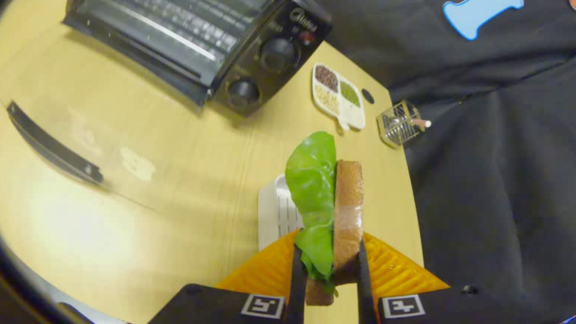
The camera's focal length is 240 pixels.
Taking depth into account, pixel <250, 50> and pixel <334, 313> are 36.5 cm apart.
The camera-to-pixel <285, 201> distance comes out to 26.2 cm.
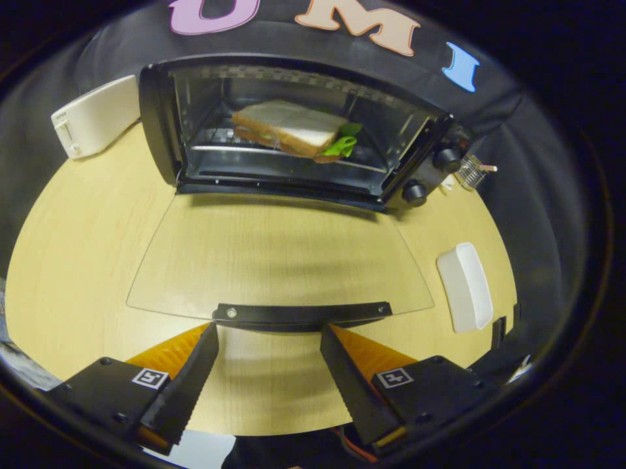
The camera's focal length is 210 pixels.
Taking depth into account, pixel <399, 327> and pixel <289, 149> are 25.1 cm apart.
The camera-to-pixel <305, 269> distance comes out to 22.7 cm.
